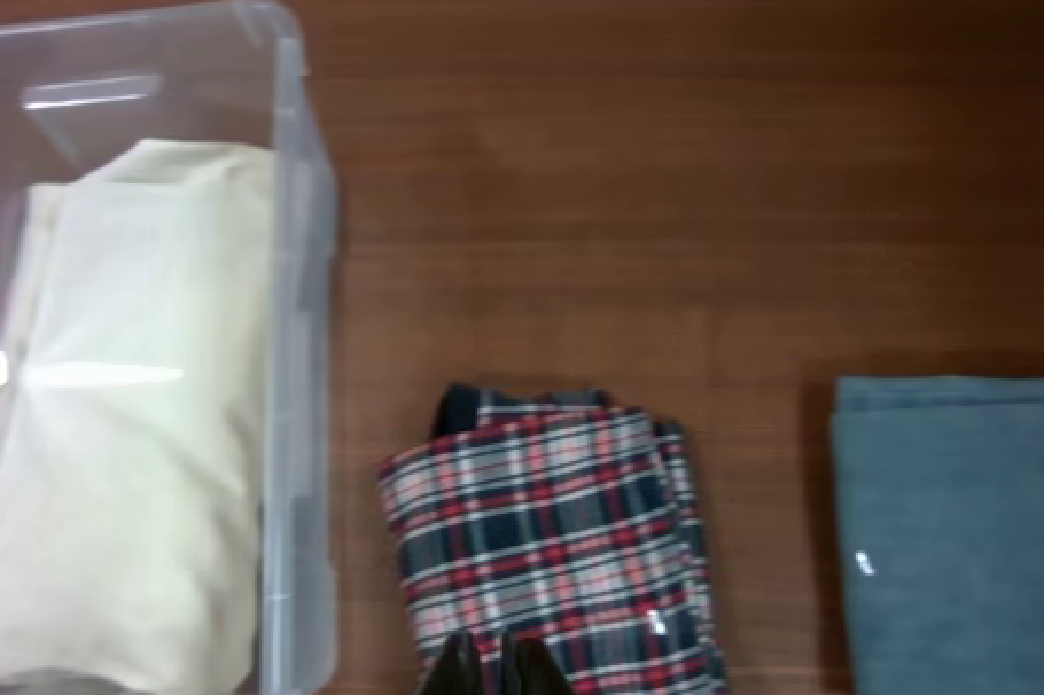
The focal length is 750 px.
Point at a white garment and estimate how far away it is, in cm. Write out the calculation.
Location: (113, 549)
Edges: (101, 674), (159, 141)
Apparent size = √((159 − 101)² + (674 − 141)²) = 536 px
Physical size ≈ 31.6 cm
Depth = focal length × physical size ÷ apparent size = 750 × 31.6 ÷ 536 = 44.2 cm
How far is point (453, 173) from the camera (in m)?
0.516
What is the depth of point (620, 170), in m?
0.505
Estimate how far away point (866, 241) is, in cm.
48.0
